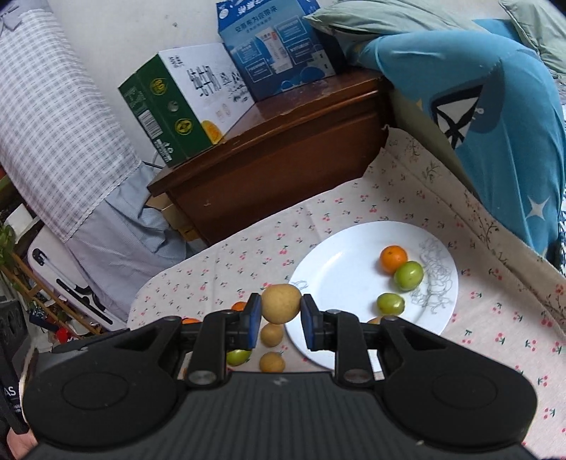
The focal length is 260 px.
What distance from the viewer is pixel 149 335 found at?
0.08 meters

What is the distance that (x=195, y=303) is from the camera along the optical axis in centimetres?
41.9

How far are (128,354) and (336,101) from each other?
0.42m

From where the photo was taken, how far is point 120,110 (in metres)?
0.74

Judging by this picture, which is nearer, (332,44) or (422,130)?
(422,130)

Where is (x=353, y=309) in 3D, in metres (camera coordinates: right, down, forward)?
(0.083, 0.080, 0.282)

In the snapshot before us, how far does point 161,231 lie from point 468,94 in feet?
2.52

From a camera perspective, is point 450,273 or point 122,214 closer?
point 450,273

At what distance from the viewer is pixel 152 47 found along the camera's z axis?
2.019 feet

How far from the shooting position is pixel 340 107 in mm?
376

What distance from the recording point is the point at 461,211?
0.25 meters

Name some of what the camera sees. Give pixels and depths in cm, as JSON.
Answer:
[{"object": "mandarin", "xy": [394, 258], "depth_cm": 27.5}, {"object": "plate", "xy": [339, 269], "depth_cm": 33.3}, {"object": "tan round fruit", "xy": [281, 303], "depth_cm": 14.6}]

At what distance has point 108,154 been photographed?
0.61m

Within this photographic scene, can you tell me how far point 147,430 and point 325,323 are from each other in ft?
0.27

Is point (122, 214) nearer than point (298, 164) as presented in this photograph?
No

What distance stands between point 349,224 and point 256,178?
0.648 feet

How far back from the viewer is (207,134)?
0.42m

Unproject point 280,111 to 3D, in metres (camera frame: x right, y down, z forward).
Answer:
(0.001, -0.213, 0.410)
